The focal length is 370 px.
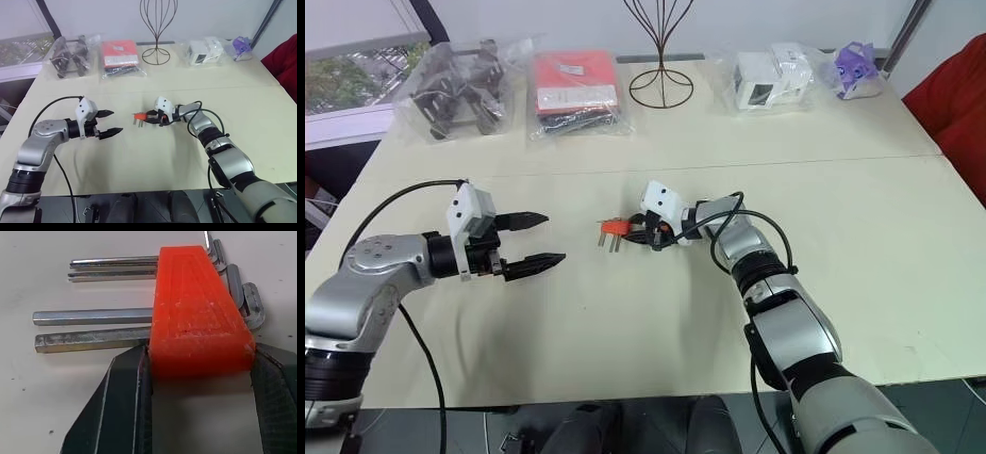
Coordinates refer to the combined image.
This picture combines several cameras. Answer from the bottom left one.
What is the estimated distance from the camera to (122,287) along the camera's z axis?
0.372ft

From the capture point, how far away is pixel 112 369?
7.7 centimetres

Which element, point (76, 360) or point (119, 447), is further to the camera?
point (76, 360)

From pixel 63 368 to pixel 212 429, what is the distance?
42 mm

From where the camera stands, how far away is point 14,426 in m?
0.089

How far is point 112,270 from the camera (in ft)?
0.382

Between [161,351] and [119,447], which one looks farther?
[161,351]

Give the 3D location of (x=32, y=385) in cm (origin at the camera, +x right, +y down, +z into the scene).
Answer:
(-3.0, 1.1, 9.6)

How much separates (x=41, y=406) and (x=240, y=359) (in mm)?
51

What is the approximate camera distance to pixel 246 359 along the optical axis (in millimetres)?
89

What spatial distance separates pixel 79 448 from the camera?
6.2 centimetres

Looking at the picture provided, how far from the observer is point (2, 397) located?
93 mm

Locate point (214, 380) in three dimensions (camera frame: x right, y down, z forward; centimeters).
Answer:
(1.7, 1.0, 9.6)

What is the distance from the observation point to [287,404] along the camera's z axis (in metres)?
0.068

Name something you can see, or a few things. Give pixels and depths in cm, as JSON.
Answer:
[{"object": "hex key holder", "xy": [197, 315], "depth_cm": 9.4}]

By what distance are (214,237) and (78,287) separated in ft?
0.164

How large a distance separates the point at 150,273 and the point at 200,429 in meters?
0.052
